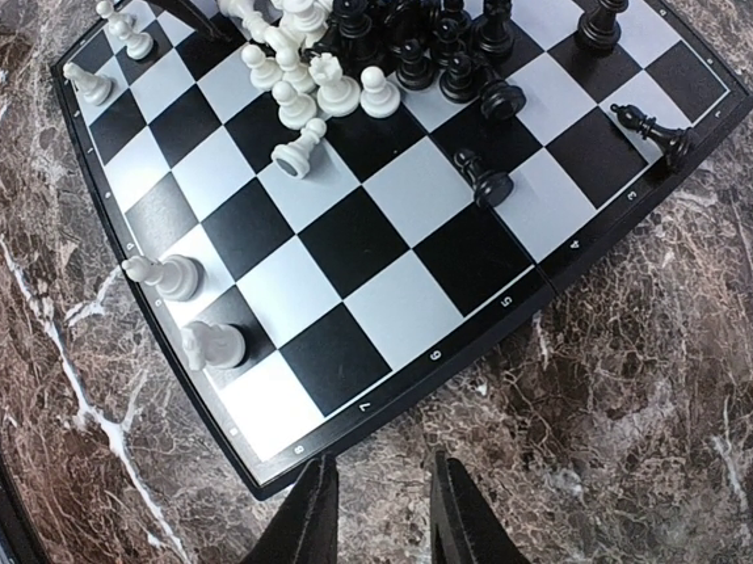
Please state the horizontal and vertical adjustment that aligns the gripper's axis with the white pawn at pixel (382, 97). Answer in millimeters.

left: 1 mm / up: 68 mm

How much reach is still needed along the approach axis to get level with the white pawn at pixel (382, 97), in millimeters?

approximately 114 mm

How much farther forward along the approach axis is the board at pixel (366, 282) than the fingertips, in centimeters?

approximately 8.1 cm

